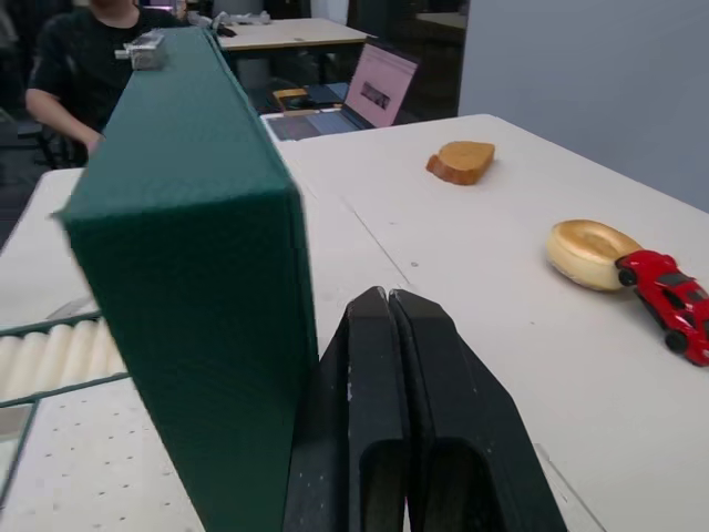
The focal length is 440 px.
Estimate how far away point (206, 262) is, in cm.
6.5
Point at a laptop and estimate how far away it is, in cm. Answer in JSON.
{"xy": [374, 85], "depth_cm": 113.2}
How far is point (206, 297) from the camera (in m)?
0.07
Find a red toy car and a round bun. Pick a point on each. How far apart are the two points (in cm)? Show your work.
Red toy car: pixel (670, 294), depth: about 32.8 cm
Round bun: pixel (584, 248), depth: about 38.4 cm
Offset in the image plane: about 5.2 cm
Depth offset = 38.4 - 32.8 = 5.6 cm
Straight-line distance = sqrt(offset in the image plane^2 + depth offset^2) = sqrt(5.2^2 + 5.6^2) = 7.6 cm
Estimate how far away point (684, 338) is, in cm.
31.8
